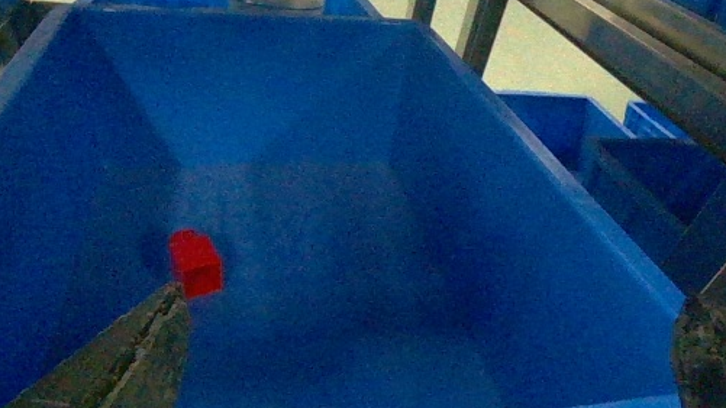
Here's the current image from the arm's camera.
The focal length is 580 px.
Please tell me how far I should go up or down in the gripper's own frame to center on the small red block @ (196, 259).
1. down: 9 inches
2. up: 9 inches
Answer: 1. down: 9 inches
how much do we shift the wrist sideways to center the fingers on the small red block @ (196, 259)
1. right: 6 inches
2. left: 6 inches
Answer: 2. left: 6 inches
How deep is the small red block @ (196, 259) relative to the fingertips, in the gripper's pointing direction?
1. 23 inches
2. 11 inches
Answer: 2. 11 inches
